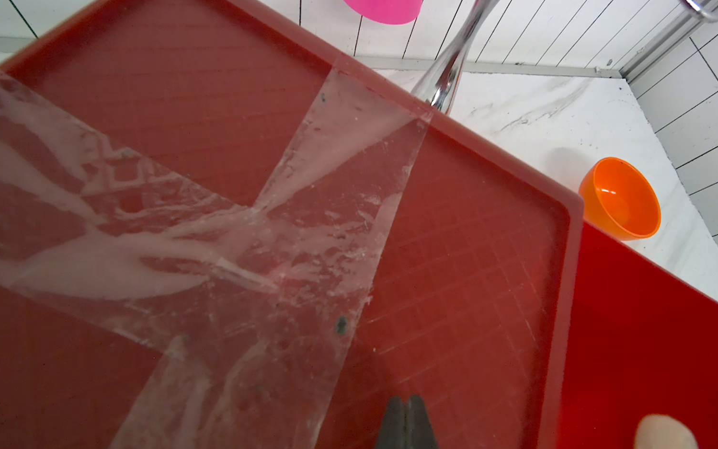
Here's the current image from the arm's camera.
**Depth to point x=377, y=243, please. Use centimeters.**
10.7

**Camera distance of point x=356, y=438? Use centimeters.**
8.6

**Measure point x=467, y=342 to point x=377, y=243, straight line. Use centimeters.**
4.2

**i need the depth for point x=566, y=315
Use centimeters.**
11.1

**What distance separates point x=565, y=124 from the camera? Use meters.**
0.506

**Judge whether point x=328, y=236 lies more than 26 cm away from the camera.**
No.

